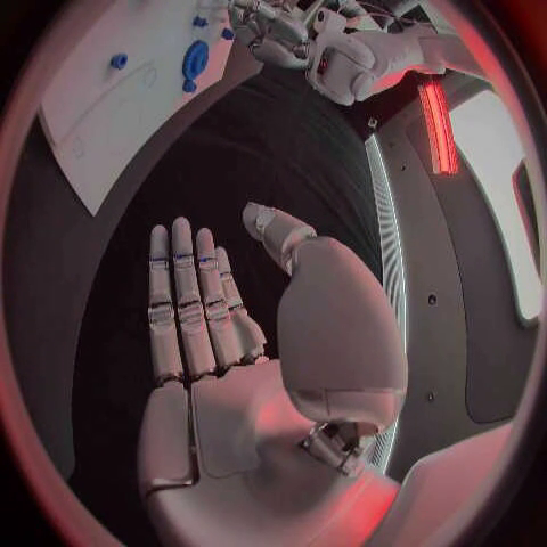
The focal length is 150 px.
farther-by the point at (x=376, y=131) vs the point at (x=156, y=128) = 182.0cm
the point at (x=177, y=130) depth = 24.3cm
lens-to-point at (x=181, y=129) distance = 25.7cm
